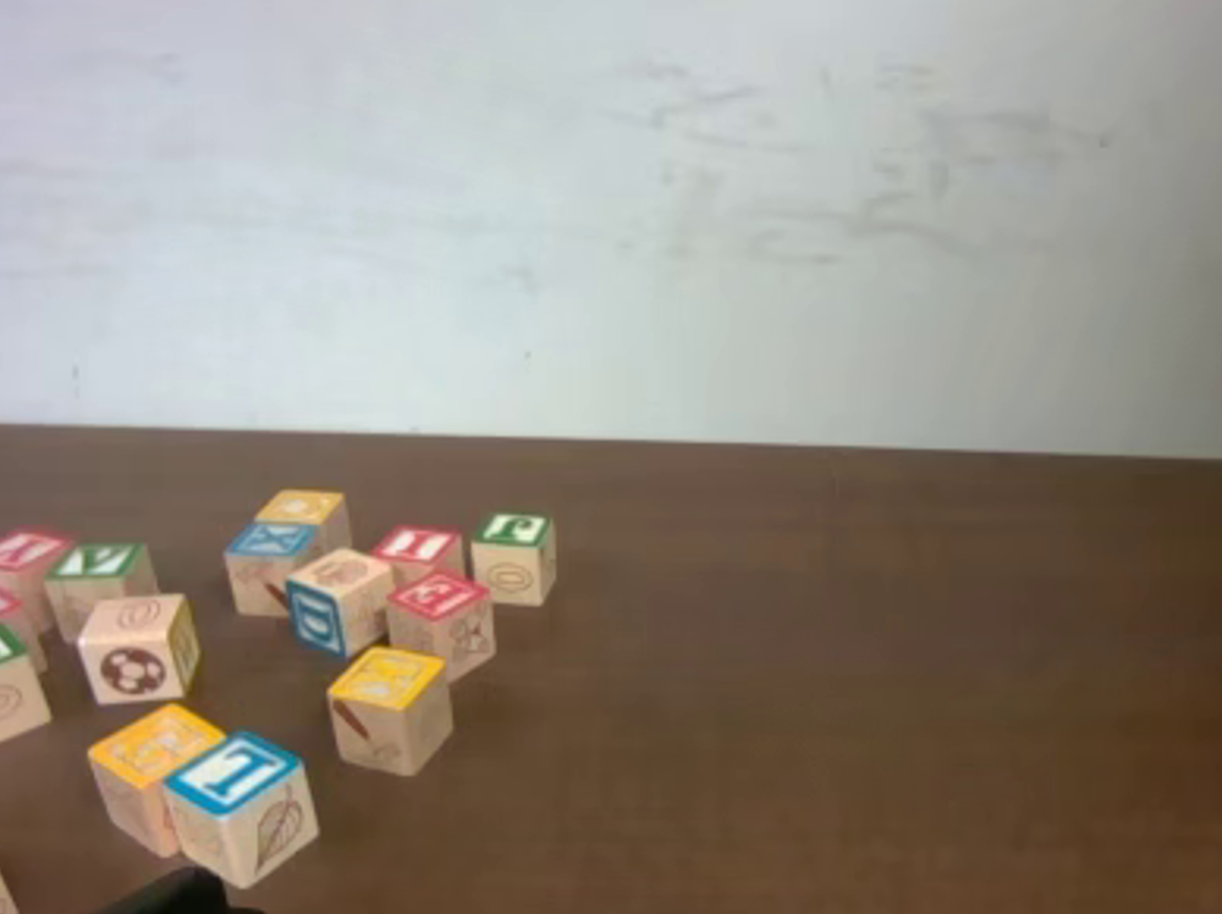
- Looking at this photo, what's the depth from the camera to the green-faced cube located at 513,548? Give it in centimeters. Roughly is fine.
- approximately 44cm
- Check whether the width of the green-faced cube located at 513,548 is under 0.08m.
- yes
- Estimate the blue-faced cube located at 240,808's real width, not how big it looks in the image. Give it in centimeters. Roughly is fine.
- approximately 4cm
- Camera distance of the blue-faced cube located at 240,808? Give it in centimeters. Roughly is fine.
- approximately 30cm
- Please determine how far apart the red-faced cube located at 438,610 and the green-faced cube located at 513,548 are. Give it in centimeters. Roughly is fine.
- approximately 6cm
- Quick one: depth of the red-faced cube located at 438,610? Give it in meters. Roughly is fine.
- approximately 0.40m
